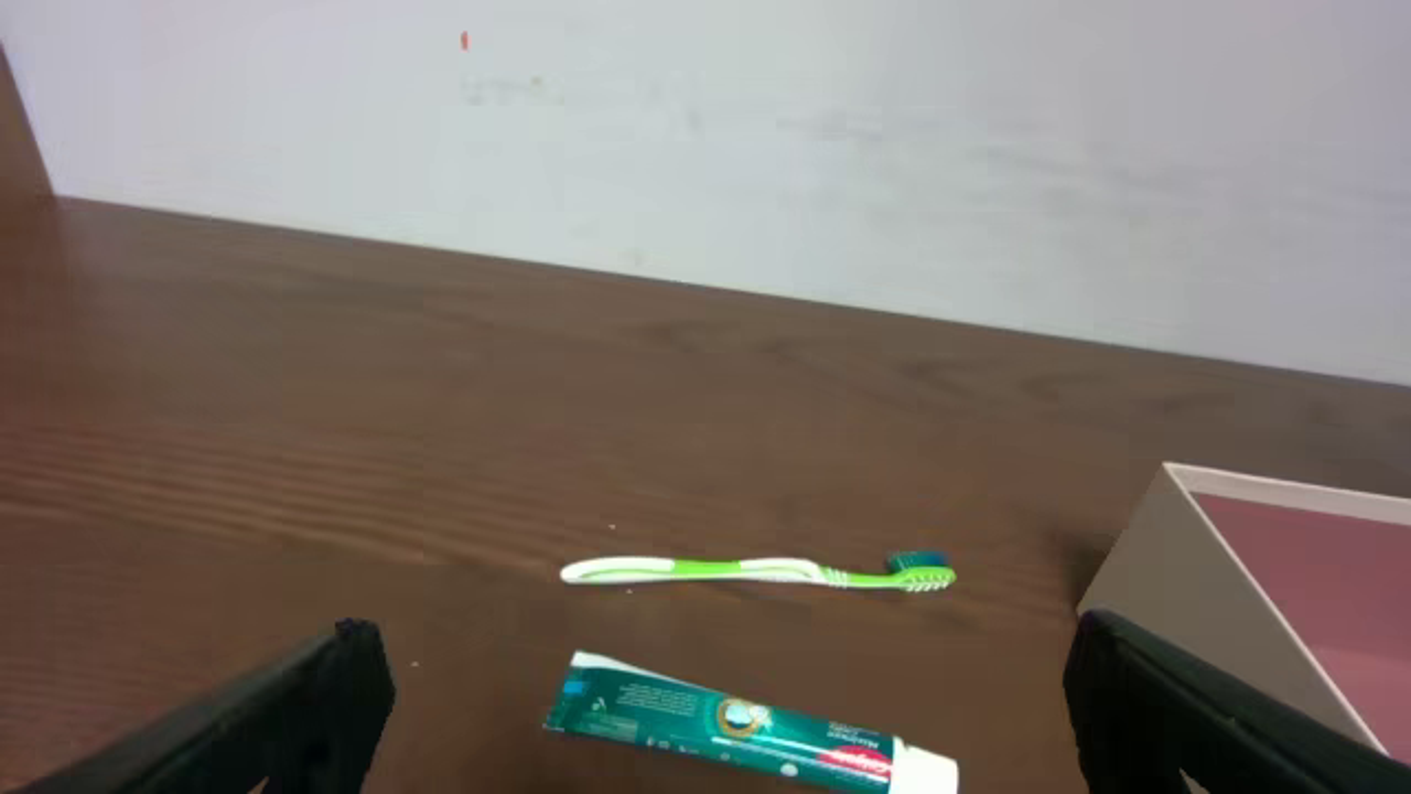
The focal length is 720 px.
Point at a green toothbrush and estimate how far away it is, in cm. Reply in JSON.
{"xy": [768, 570], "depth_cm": 33.8}
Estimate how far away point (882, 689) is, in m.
0.293
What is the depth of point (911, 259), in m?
0.593
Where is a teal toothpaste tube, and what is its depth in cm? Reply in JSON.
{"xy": [750, 724], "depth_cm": 25.2}
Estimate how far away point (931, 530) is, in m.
0.382
